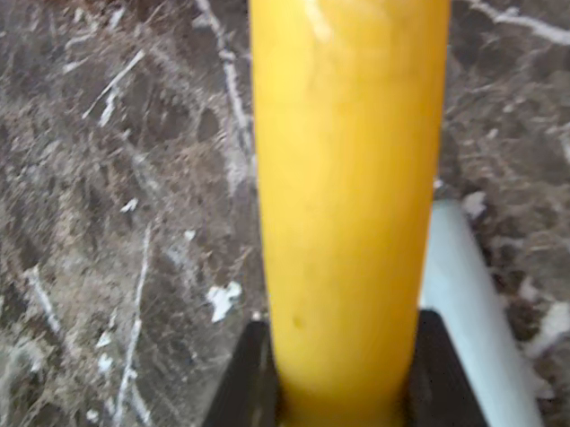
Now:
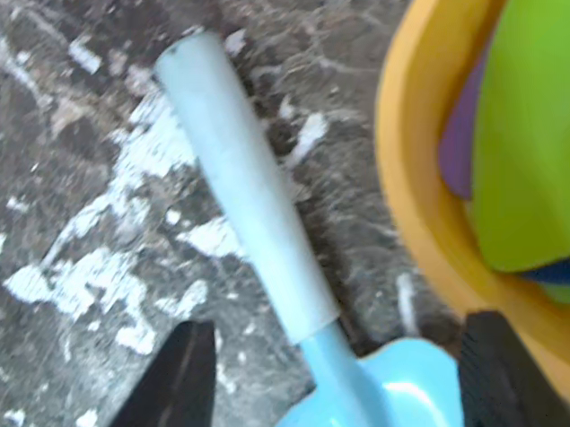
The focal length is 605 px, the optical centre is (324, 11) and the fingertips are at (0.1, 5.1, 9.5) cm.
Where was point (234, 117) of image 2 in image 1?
[476, 295]
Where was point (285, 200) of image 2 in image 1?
[527, 399]
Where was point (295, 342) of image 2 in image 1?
out of view
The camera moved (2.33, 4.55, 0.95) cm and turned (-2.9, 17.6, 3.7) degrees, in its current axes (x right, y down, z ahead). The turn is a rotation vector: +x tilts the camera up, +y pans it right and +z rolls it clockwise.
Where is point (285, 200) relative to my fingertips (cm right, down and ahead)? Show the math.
Same point in image 1: (527, 399)
Lens distortion: small, but non-square pixels can throw off triangulation
Depth by eye ≈ 20.0 cm
Right of the camera ≈ -1.3 cm
Down from the camera ≈ 5.8 cm
Offset = (right, down, depth) − fingertips = (-1.3, 5.8, 20.0) − (0.1, 5.1, 9.5) = (-1.4, 0.7, 10.5) cm
Between the fingers? no
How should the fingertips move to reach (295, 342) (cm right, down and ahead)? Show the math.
Same point in image 1: out of view, so can't triangulate
Depth by eye ≈ 18.9 cm
Right of the camera ≈ -0.9 cm
Down from the camera ≈ 9.7 cm
Offset = (right, down, depth) − fingertips = (-0.9, 9.7, 18.9) − (0.1, 5.1, 9.5) = (-1.0, 4.6, 9.4) cm
Between the fingers? no
